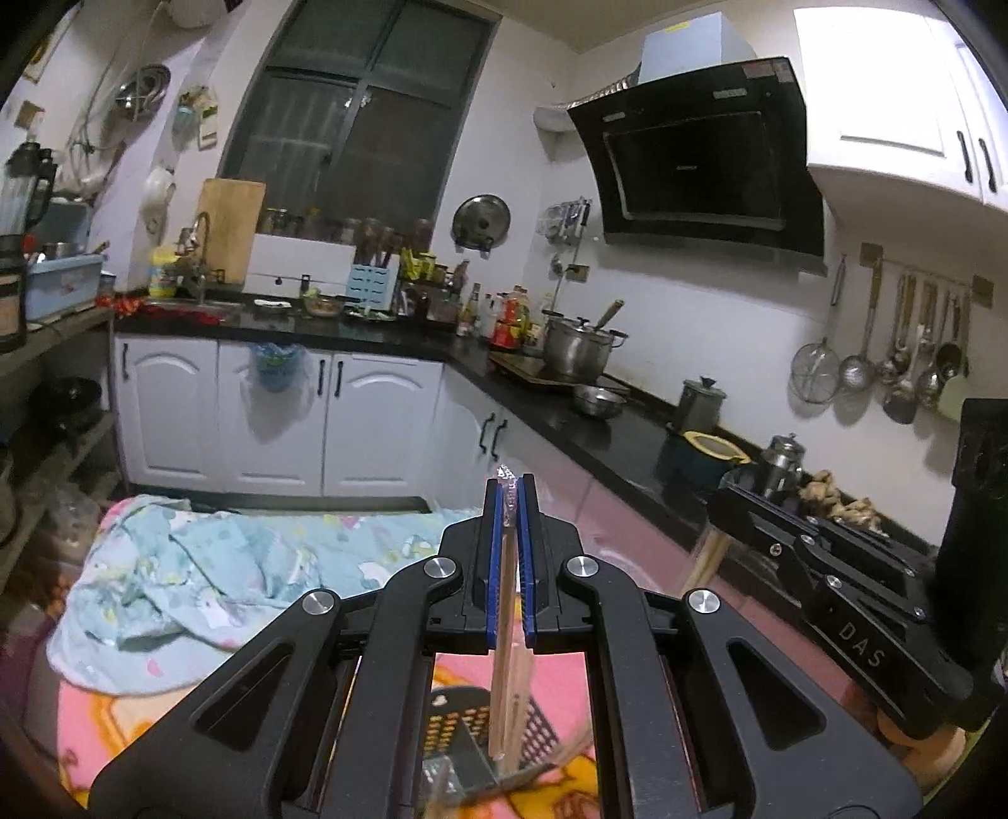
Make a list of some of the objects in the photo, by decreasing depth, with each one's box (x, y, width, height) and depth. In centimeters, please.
1. metal pot lid: [451, 194, 60, 57], 177.8 cm
2. metal bowl: [302, 294, 45, 25], 142.6 cm
3. wooden cutting board: [197, 178, 69, 106], 122.2 cm
4. metal pot lid: [542, 310, 86, 28], 120.3 cm
5. stainless steel pot: [544, 312, 84, 71], 118.1 cm
6. metal pot lid: [557, 319, 72, 28], 115.2 cm
7. blue plastic basket: [253, 343, 52, 50], 105.8 cm
8. metal pot lid: [684, 377, 42, 22], 98.3 cm
9. metal bowl: [573, 385, 53, 35], 94.9 cm
10. black range hood: [570, 57, 255, 216], 81.1 cm
11. metal strainer ladle: [789, 255, 57, 149], 76.0 cm
12. metal pot lid: [683, 431, 68, 33], 68.8 cm
13. silver metal kettle: [753, 433, 53, 67], 66.6 cm

